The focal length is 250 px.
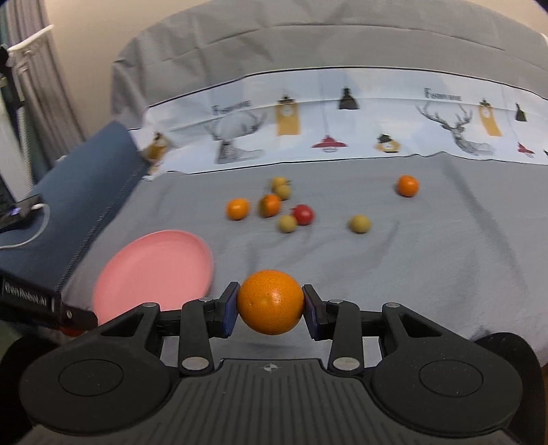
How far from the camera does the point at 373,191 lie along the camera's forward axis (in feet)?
1.399

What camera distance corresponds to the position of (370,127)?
577mm

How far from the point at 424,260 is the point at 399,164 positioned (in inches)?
9.94

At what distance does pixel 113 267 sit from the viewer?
362mm

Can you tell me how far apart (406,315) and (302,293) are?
0.193 feet

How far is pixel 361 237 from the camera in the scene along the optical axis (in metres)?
0.355

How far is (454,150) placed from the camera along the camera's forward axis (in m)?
0.480

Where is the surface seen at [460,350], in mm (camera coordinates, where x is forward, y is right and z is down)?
(52, 54, 34)

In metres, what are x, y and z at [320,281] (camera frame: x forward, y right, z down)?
(0.311, 0.061, 0.064)

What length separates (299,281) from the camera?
1.040 feet

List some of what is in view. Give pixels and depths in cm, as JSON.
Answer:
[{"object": "plate", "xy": [137, 273], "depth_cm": 36.4}]

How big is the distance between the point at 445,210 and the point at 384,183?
12.5 centimetres

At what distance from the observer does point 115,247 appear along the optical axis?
0.419 metres

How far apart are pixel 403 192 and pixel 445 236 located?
11.3 cm

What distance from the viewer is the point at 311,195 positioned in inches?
17.61

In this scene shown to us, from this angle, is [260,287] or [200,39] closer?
[260,287]

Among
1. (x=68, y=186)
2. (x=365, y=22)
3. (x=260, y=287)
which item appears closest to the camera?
(x=260, y=287)

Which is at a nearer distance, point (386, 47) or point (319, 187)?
point (319, 187)
